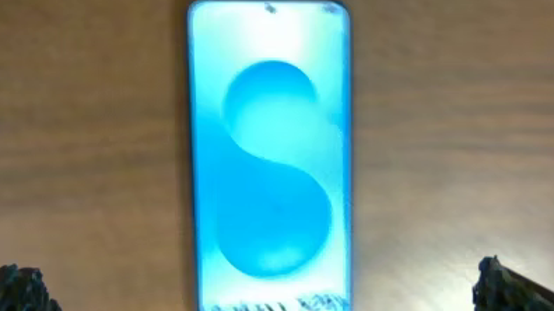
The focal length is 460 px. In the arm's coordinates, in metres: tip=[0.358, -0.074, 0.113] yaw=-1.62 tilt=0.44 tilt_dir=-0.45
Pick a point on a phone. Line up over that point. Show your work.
Phone: at (269, 58)
Where the gripper would land: (217, 191)
Error right in the image ~ 0.023 m
Error up in the image ~ 0.061 m
Image right, in the arm's axes = (cos(yaw), sin(yaw)) = (cos(-1.62), sin(-1.62)) = (-0.049, -0.999)
Image up, in the arm's axes = (-sin(yaw), cos(yaw)) = (0.999, -0.049)
Move = error right * image right + error up * image up = 0.023 * (-0.049, -0.999) + 0.061 * (0.999, -0.049) = (0.060, -0.026) m
Target = tip + move = (0.358, -0.074) + (0.060, -0.026) = (0.418, -0.100) m
Distance to move = sqrt(0.060**2 + (-0.026)**2) = 0.065 m
Lined up already (within 0.02 m)? 0.065 >= 0.02, so no
